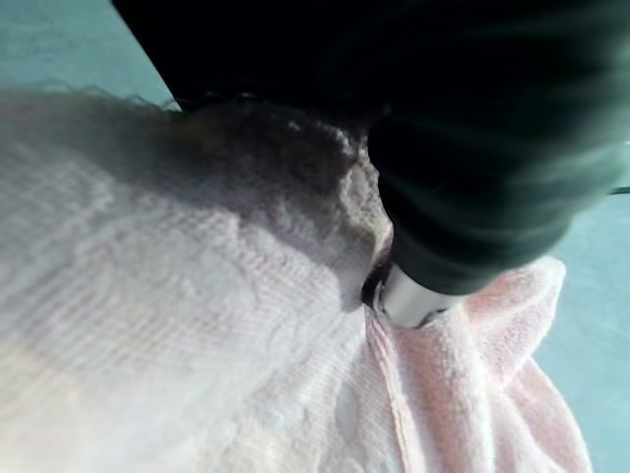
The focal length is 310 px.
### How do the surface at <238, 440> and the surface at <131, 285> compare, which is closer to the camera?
The surface at <131, 285>

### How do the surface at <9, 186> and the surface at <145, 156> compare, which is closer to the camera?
The surface at <9, 186>

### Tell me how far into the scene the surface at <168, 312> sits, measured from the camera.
9.9 centimeters

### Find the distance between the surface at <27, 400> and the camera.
8.3 centimeters

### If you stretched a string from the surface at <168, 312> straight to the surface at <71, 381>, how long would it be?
3.0 centimeters

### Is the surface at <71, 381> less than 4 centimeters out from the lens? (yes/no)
No

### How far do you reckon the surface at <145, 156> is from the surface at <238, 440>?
10.6 centimeters

